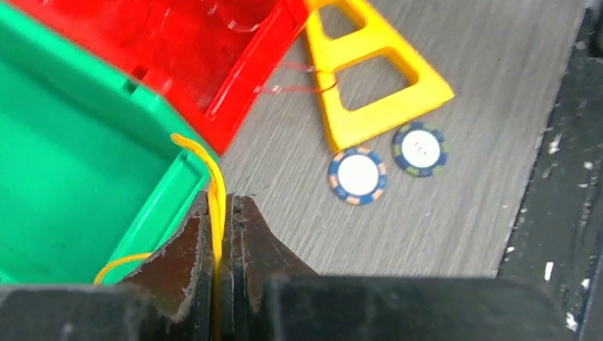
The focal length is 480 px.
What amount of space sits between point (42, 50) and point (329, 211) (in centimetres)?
20.3

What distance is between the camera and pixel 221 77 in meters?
0.331

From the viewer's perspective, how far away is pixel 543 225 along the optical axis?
36.6cm

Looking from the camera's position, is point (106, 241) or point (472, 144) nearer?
point (106, 241)

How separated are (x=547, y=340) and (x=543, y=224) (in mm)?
366

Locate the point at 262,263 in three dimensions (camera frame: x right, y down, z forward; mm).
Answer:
(-7, 17, 88)

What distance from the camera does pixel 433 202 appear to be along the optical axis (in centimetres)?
35.1

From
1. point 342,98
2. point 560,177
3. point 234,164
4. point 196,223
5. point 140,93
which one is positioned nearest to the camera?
point 196,223

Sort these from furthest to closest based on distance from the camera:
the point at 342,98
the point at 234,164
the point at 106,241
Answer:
the point at 342,98, the point at 234,164, the point at 106,241

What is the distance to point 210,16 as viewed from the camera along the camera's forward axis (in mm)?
341

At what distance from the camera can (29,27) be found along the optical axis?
9.15 inches

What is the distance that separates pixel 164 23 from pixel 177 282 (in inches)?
11.53

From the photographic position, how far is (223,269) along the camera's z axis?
8.8cm

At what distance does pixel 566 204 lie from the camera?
1.230ft

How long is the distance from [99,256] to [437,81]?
259 millimetres

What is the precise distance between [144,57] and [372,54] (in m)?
0.164

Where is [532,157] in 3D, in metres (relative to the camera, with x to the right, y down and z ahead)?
(0.167, -0.010, 0.378)

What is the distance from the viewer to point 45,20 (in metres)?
0.235

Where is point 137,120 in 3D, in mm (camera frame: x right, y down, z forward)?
(-94, -28, 265)

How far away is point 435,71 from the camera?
37.7 cm

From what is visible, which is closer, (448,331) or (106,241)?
(448,331)

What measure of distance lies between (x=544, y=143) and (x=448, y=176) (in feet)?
0.275

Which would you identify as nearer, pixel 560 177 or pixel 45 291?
pixel 45 291
